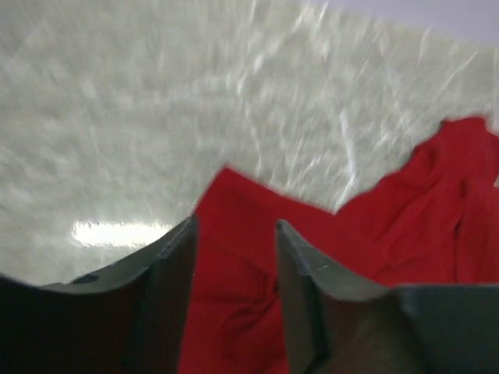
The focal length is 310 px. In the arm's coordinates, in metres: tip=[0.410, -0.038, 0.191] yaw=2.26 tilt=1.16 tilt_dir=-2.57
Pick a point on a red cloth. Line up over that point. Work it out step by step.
Red cloth: at (425, 227)
Spot straight below the gripper: (197, 249)
Error right in the image ≈ 0.263 m
Error up in the image ≈ 0.032 m
Image right, in the arm's axes = (cos(yaw), sin(yaw)) = (cos(2.26), sin(2.26)) = (-0.636, 0.772)
Image up, in the arm's axes = (-sin(yaw), cos(yaw)) = (-0.772, -0.636)
Move = error right * image right + error up * image up = 0.263 * (-0.636, 0.772) + 0.032 * (-0.772, -0.636) = (-0.192, 0.183) m
Target = tip + move = (0.410, -0.038) + (-0.192, 0.183) = (0.218, 0.145) m
Distance to move = sqrt((-0.192)^2 + 0.183^2) = 0.265 m
Already lined up (within 0.02 m)? 0.265 >= 0.02, so no
